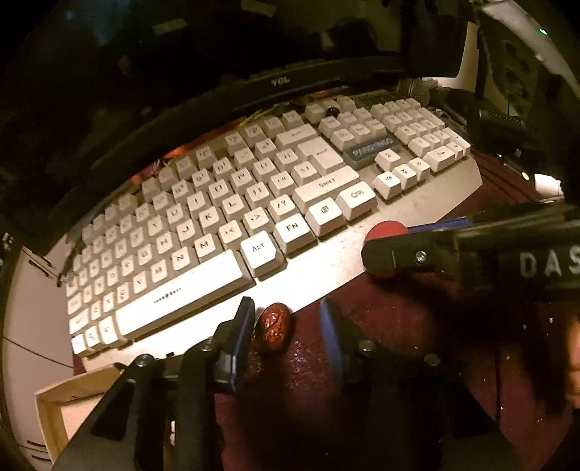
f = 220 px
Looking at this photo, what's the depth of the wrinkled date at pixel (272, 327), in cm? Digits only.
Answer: 11.2
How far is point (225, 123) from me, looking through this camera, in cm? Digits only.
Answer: 18.6
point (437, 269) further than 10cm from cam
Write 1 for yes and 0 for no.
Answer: 0
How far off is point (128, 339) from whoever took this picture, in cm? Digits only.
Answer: 11.8
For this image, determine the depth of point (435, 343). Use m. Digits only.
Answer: 0.099
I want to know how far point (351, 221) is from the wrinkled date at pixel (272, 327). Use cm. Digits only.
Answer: 8.6
